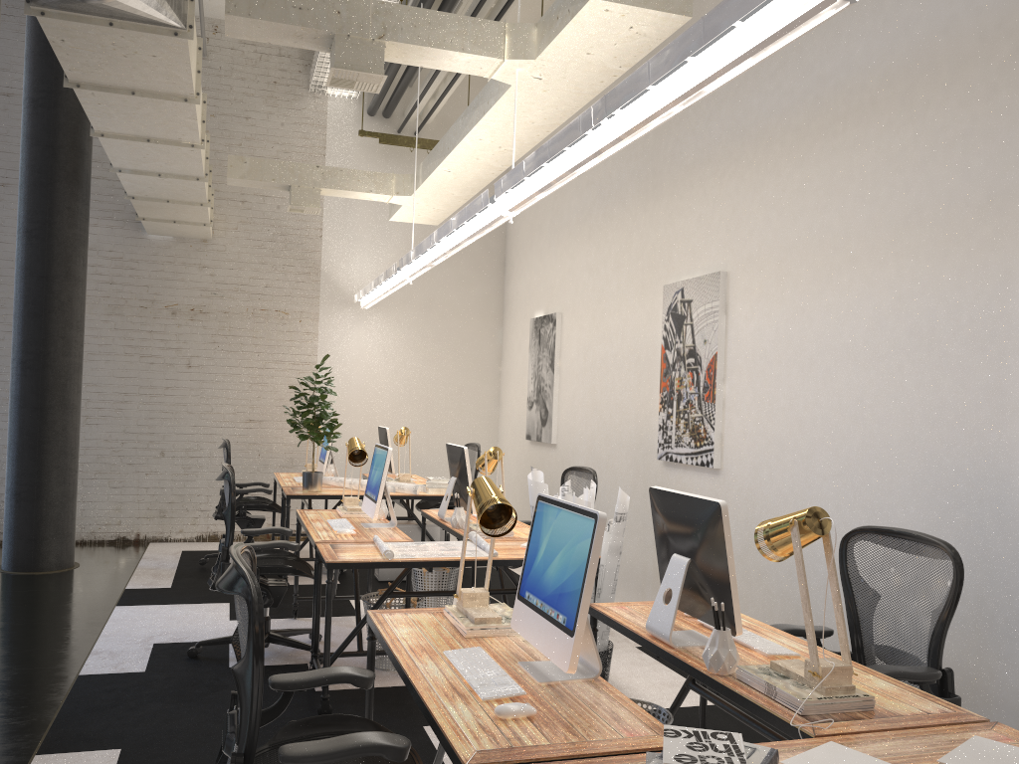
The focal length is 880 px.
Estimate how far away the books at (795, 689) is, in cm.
238.5
